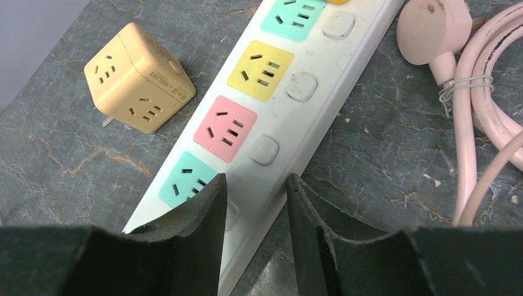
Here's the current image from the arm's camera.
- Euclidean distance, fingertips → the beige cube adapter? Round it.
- 11 cm
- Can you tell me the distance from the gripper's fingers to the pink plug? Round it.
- 12 cm
